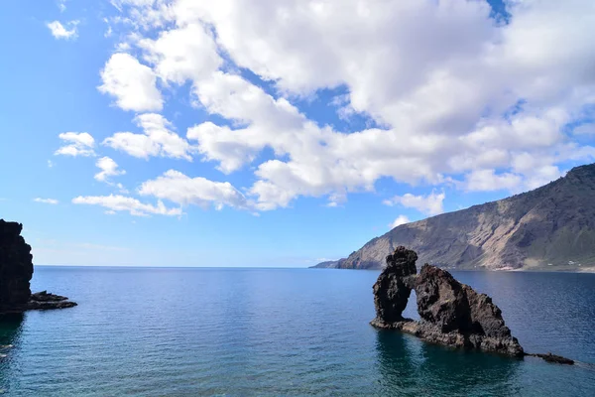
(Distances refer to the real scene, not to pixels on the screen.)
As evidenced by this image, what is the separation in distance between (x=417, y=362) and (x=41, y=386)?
166 ft

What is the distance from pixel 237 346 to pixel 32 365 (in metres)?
29.6

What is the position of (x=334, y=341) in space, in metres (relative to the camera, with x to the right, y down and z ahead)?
(7.04, 27.11, 67.75)

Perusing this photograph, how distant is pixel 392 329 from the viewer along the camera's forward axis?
78688 millimetres

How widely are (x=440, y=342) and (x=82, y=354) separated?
60.5m

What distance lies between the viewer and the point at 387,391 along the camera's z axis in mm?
43344

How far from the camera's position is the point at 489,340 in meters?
61.0

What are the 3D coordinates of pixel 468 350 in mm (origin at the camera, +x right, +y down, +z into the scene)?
(28900, 25717, 60500)

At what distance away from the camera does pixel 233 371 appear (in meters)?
49.2

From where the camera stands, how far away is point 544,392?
4281 centimetres

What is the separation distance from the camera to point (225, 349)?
6050 cm

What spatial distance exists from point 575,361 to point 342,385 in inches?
1503

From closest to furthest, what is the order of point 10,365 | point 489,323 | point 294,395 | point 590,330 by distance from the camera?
point 294,395 → point 10,365 → point 489,323 → point 590,330

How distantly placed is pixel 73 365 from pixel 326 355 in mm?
37012

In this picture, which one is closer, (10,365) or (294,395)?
(294,395)

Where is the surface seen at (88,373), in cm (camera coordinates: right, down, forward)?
(-2738, 2296, 4697)

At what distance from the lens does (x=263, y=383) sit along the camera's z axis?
44.9m

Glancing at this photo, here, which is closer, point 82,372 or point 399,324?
point 82,372

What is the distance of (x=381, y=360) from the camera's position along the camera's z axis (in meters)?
55.7

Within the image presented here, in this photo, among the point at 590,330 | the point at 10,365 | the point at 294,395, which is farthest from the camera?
the point at 590,330

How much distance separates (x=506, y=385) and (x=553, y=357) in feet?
53.6

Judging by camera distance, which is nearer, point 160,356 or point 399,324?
point 160,356

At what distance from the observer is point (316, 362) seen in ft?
178
